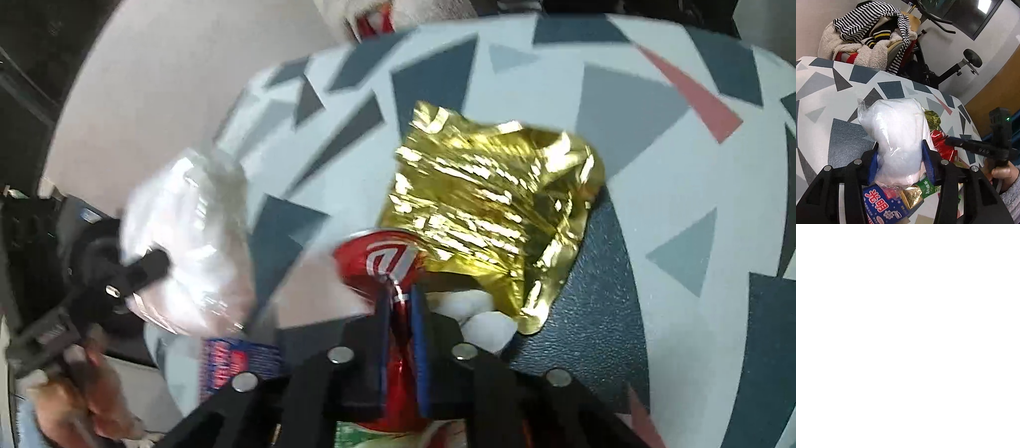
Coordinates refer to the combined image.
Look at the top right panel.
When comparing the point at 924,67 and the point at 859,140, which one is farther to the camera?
the point at 924,67

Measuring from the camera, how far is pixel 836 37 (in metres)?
0.436

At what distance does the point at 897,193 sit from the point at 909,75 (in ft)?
3.607

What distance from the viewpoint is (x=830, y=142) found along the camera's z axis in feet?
0.566

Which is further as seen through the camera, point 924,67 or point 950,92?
point 950,92

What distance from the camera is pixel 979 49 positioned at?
0.813 meters

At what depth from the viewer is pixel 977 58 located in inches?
27.48

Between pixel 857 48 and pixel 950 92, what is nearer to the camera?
pixel 857 48

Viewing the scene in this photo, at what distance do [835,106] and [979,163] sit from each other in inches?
23.59

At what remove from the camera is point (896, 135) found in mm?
102

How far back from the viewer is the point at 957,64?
0.819 metres

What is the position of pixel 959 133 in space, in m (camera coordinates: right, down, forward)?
(0.225, 0.094, 0.417)

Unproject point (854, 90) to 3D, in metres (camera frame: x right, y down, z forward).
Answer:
(-0.160, -0.065, 0.289)

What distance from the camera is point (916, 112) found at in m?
0.132

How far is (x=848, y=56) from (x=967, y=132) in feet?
2.541

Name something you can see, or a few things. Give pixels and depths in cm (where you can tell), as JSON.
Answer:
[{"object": "patterned table", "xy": [815, 103], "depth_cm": 19.5}, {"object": "blue wrapper", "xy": [882, 205]}, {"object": "clear plastic bag", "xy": [899, 138]}]

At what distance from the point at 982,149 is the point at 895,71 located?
64.1 cm

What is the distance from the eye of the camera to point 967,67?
0.993m
